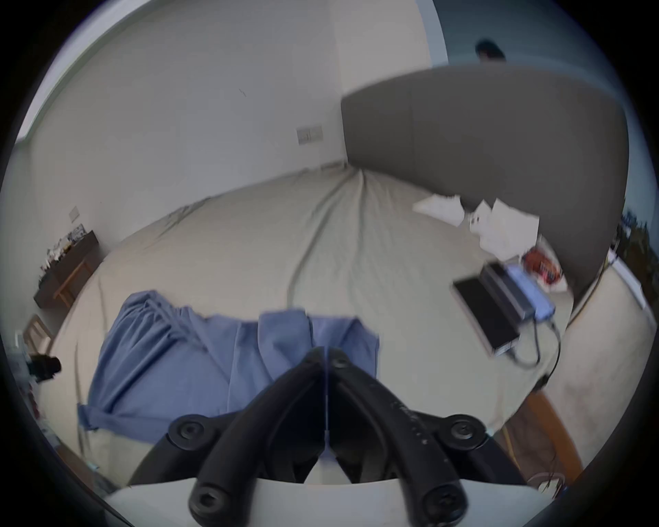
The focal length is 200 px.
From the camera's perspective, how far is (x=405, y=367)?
22.9cm

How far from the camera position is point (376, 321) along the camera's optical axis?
29.4 cm

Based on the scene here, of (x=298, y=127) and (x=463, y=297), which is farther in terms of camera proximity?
(x=298, y=127)

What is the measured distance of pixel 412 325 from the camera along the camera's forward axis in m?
0.278

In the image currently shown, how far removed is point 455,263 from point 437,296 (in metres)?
0.116

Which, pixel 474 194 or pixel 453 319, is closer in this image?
pixel 453 319

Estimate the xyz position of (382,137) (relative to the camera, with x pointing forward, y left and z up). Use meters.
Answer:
(0.817, -0.263, 0.633)

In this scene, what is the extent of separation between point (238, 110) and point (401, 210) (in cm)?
119.6

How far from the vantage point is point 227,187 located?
3.832ft

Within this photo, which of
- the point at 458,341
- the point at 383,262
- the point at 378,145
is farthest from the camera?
the point at 378,145

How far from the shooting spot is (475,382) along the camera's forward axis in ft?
0.606

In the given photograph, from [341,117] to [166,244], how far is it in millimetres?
1342

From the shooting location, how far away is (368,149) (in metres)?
0.982

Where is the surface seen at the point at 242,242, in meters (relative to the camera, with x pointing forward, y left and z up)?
(0.552, 0.265, 0.066)

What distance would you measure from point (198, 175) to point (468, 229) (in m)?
1.501

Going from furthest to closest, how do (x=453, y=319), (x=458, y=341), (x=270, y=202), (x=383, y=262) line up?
(x=270, y=202)
(x=383, y=262)
(x=453, y=319)
(x=458, y=341)

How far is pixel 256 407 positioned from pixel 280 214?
0.689m

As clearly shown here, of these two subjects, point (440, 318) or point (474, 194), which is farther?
point (474, 194)

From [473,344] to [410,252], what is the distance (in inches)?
9.57

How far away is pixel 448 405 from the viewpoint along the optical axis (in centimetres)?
17.3

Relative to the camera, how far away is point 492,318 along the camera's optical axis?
24.5 centimetres

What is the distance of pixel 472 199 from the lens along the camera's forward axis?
49.3 cm

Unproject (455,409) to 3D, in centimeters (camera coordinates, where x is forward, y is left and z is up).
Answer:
(16.5, -15.9, -18.4)
